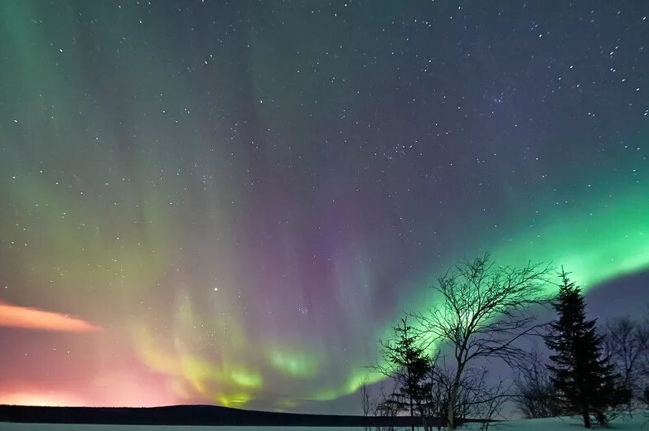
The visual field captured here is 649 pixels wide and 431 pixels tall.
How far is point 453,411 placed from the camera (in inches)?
657

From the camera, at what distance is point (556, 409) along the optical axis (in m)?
31.5

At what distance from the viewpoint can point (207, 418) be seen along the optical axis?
57170 mm

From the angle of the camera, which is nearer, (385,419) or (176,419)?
(385,419)

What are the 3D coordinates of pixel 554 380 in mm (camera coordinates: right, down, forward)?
(17026, 12225, 26523)

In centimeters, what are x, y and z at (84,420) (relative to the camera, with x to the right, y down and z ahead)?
(-2653, 2279, 3970)

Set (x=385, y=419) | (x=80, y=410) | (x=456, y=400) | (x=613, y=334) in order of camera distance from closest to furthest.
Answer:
1. (x=456, y=400)
2. (x=385, y=419)
3. (x=613, y=334)
4. (x=80, y=410)

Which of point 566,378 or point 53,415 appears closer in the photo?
point 566,378

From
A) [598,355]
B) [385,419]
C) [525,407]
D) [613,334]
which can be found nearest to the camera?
[385,419]

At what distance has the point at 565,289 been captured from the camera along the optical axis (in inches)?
1089

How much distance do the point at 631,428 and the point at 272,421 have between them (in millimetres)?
51857

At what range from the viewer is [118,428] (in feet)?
88.7

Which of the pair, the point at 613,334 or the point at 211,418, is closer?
the point at 613,334

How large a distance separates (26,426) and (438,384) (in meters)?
28.9

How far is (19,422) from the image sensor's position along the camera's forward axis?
110 feet

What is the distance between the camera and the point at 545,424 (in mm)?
24478

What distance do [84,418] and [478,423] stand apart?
41.6 m

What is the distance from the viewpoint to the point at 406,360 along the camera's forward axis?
67.5ft

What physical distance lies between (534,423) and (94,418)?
148 ft

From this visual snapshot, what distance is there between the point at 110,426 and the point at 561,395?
1413 inches

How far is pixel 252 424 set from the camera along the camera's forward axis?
47878 mm

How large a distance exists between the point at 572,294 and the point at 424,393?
16.2 m

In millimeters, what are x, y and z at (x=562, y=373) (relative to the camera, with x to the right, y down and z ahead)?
(17351, 11542, 26095)
